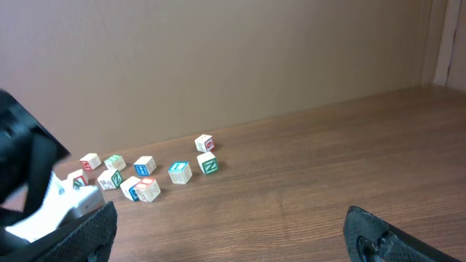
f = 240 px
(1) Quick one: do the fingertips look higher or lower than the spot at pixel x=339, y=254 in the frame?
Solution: Higher
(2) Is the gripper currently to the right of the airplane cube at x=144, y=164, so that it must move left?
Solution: Yep
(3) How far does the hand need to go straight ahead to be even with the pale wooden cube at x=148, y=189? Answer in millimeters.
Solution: 259 mm
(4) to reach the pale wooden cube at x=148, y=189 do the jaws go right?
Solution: Nope
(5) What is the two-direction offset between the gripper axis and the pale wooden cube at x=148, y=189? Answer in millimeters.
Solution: 146 mm left; 194 mm down
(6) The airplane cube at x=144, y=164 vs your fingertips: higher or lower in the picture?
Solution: Higher
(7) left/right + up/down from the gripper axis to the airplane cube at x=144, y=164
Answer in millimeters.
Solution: 181 mm left; 196 mm down
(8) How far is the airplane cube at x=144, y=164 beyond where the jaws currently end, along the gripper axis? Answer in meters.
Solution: 0.341 m
